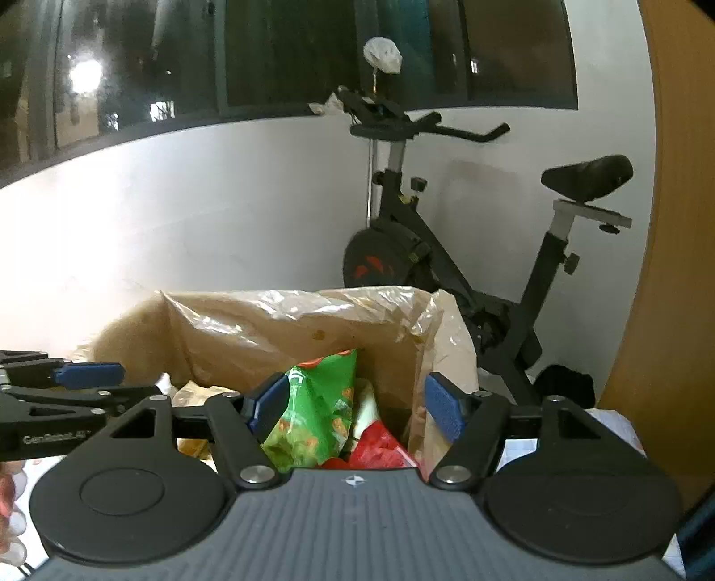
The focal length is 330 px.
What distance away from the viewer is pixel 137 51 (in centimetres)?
77.5

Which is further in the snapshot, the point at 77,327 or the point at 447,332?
the point at 77,327

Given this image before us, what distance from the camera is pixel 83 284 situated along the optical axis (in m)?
0.817

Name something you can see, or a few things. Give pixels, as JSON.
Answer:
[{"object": "red wrapper", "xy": [380, 447]}]

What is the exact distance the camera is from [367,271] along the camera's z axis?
1254 millimetres

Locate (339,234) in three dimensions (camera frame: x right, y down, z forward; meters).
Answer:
(-0.065, -0.250, 1.403)

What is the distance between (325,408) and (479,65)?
1305 mm

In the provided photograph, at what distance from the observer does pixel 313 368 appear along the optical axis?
0.243 meters

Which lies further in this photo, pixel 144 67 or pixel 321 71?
pixel 321 71

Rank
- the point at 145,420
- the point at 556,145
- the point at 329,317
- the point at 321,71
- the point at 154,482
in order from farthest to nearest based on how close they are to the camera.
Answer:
the point at 321,71 → the point at 556,145 → the point at 329,317 → the point at 145,420 → the point at 154,482

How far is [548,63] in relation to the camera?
0.730 meters

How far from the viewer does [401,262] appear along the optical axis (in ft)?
3.569

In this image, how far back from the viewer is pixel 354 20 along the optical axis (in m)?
1.232

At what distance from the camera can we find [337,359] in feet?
0.840

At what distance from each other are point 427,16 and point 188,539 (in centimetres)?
175.4

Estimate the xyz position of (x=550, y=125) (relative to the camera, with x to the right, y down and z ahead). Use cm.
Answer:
(59.1, -50.9, 78.2)

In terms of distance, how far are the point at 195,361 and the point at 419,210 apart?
46.48 inches

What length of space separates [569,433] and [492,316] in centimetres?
91.5
